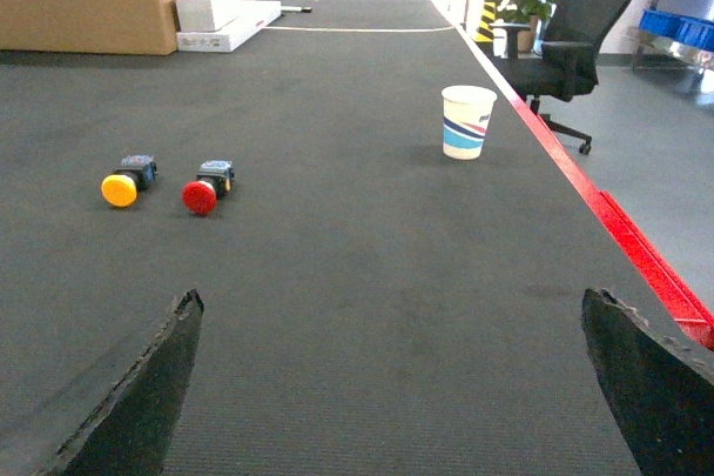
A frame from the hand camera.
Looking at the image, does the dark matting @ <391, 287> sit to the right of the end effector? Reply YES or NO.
YES.
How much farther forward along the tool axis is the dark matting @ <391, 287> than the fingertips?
Approx. 26.7 cm.
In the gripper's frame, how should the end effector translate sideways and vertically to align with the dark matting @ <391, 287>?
Right by 2.9 cm, down by 21.9 cm.
